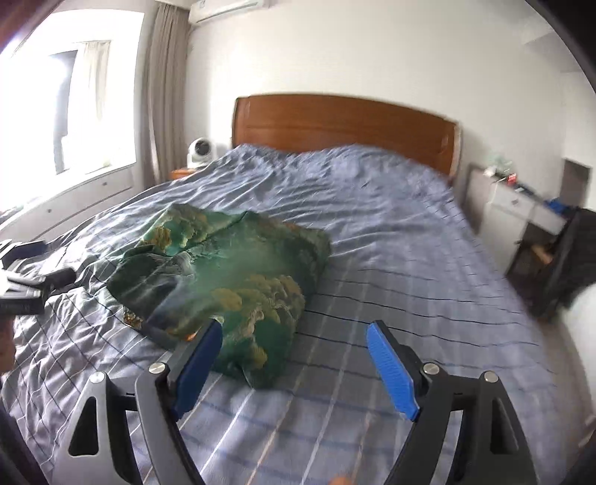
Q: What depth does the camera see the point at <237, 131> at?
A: Around 1.69 m.
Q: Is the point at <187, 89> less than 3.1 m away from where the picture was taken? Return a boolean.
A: True
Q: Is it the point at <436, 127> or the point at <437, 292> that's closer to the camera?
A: The point at <437, 292>.
